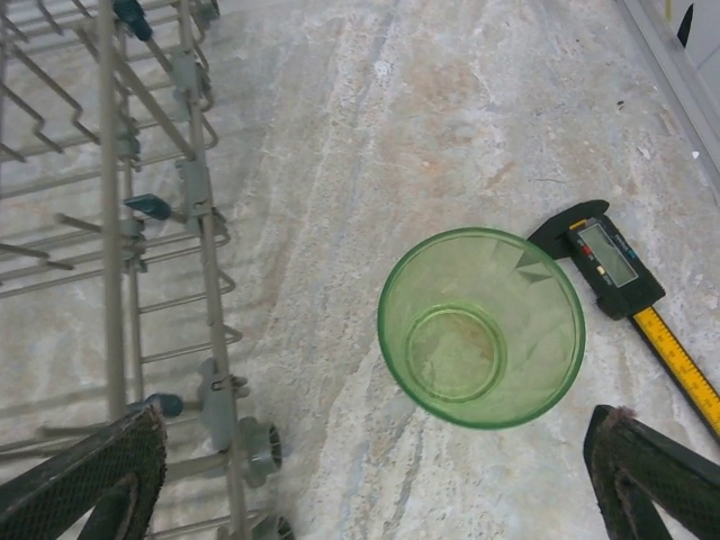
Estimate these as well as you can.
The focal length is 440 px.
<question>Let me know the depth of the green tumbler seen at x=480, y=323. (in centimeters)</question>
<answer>Looks like 26.6 cm.</answer>
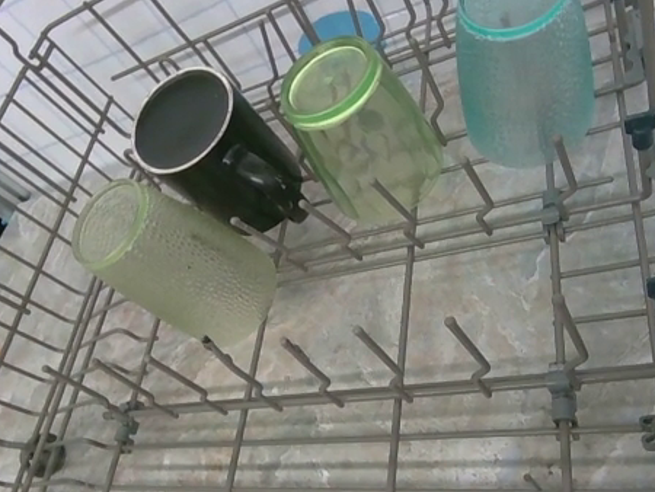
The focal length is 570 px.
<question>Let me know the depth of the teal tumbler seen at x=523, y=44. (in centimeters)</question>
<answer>Looks like 26.4 cm.</answer>
